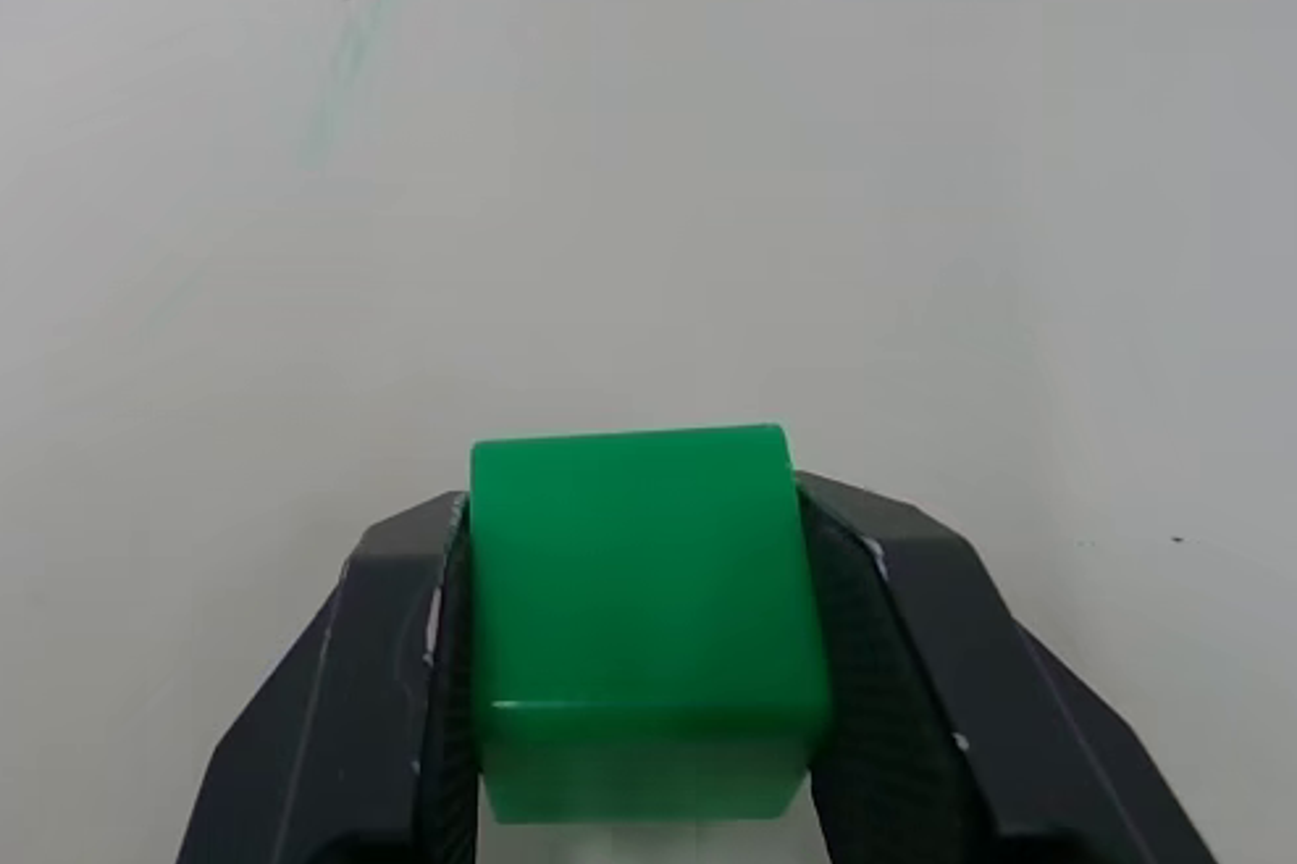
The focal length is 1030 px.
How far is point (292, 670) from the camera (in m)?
0.067
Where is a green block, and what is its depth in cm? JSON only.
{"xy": [652, 686], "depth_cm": 7.6}
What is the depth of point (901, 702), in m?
0.064
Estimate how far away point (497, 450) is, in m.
0.090
